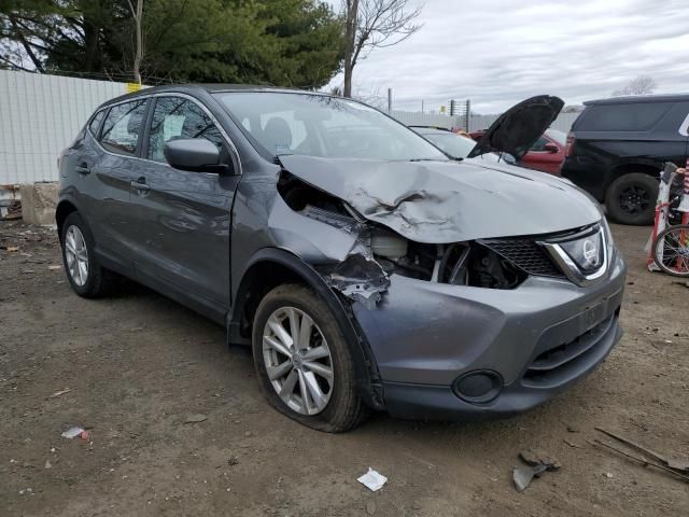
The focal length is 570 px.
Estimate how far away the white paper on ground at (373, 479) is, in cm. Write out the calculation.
Endpoints: (362, 474), (382, 487)
Physical size ≈ 10.4 cm
Size in the image = sqrt((382 - 362)^2 + (487 - 474)^2) = 24 px
Depth = focal length * physical size / size in the image = 570 * 10.4 / 24 = 247.0 cm
